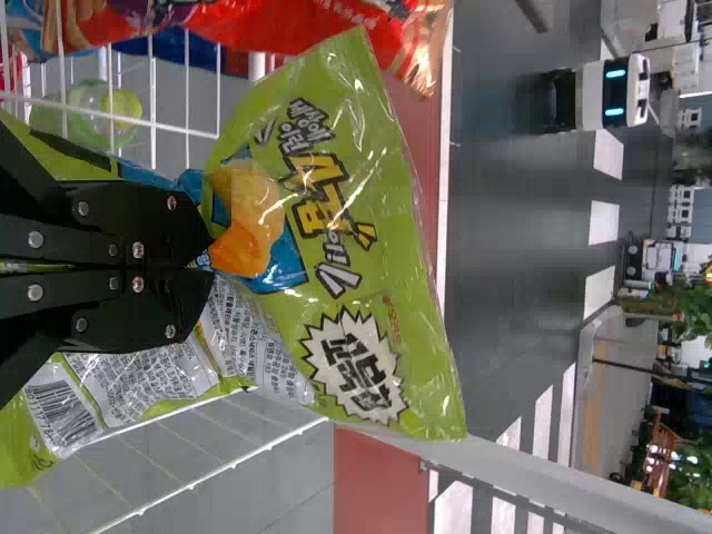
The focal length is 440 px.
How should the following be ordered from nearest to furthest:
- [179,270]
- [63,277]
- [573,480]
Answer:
1. [63,277]
2. [179,270]
3. [573,480]

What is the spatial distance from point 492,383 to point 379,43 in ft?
10.988

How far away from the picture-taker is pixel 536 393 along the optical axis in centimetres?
398.4

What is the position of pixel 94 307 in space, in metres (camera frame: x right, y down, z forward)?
(-0.073, 0.012, 0.119)

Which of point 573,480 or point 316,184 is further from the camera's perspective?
point 573,480

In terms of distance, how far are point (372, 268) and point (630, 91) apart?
4.093 meters

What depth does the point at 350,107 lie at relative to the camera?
15.1 cm

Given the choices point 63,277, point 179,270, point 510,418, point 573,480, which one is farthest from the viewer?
point 510,418

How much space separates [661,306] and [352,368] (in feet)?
25.114

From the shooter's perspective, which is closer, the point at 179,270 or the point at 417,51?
the point at 179,270

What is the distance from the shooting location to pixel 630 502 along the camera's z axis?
19.2 centimetres

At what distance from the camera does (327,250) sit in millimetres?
154

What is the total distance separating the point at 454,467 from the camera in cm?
24.0

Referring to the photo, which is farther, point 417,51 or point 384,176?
point 417,51

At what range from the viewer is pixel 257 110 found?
0.154 metres

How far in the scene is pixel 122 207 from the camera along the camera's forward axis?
12.4 cm

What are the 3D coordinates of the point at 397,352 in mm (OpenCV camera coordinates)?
(14, 33, 163)

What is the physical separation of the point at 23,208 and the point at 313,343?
94mm

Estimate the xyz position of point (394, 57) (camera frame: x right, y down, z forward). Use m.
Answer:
(0.017, -0.107, 0.224)

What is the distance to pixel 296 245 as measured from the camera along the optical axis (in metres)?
0.152

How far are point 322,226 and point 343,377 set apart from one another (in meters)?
0.058

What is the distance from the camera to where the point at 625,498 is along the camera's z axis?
19.4 cm

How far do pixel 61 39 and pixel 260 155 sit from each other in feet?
0.543
